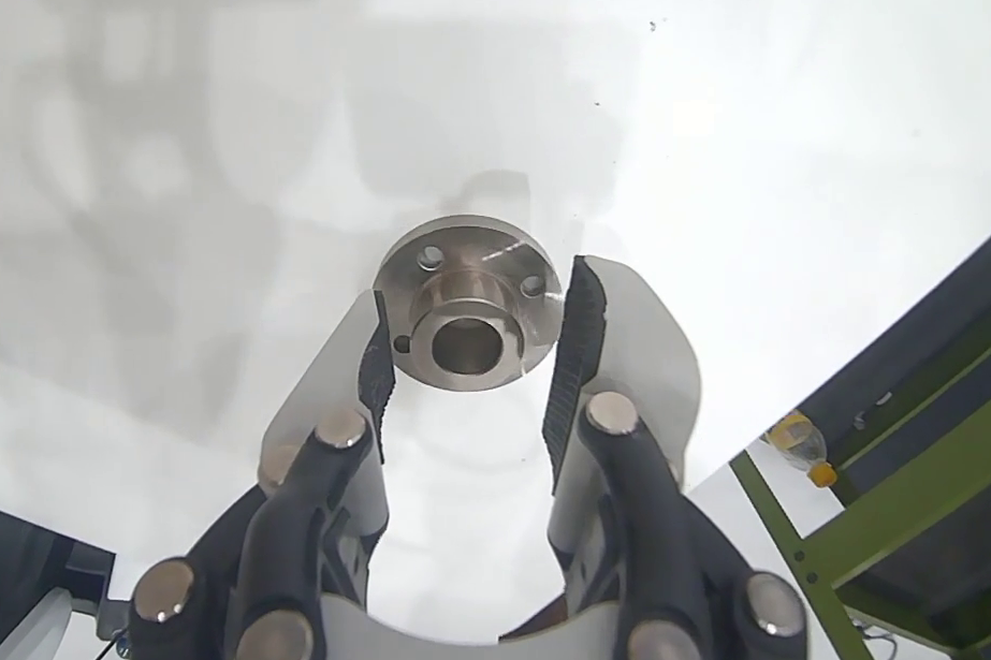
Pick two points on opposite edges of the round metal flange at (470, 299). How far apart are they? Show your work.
Physical size ≈ 4.6 cm
Opposite edges: (446, 217), (496, 387)
Size in pixels = √((496 - 446)² + (387 - 217)²) = 177 px
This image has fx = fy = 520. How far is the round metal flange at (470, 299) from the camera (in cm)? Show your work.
Depth = focal length · physical size / size in pixels = 520 · 4.6 / 177 = 13.5 cm
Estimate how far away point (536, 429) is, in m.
0.178
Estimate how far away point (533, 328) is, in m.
0.135
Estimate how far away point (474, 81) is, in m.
0.120
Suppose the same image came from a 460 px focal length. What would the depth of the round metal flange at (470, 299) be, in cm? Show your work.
Depth = focal length · physical size / size in pixels = 460 · 4.6 / 177 = 12.0 cm
